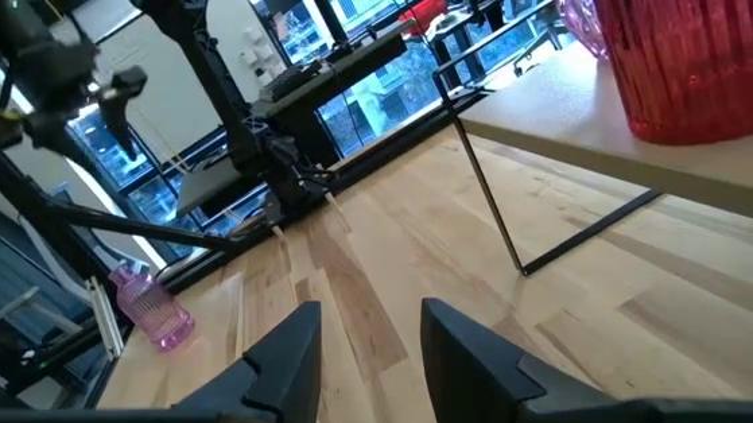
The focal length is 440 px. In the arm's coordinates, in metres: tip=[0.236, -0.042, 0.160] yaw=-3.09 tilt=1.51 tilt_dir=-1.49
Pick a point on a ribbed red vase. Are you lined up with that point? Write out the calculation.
Ribbed red vase: pixel (679, 41)
Going straight down, the gripper lands: below the image
Error right in the image ≈ 0.117 m
Error up in the image ≈ 0.059 m
Image right, in the arm's axes = (cos(yaw), sin(yaw)) = (cos(-3.09), sin(-3.09)) = (-0.999, -0.052)
Image up, in the arm's axes = (-sin(yaw), cos(yaw)) = (0.052, -0.999)
Move = error right × image right + error up × image up = 0.117 × (-0.999, -0.052) + 0.059 × (0.052, -0.999) = (-0.114, -0.065) m
Goal = tip + move = (0.236, -0.042) + (-0.114, -0.065) = (0.122, -0.107) m
Length of the move = √((-0.114)² + (-0.065)²) = 0.131 m
Lined up (within 0.02 m)? 0.131 ≥ 0.02, so no
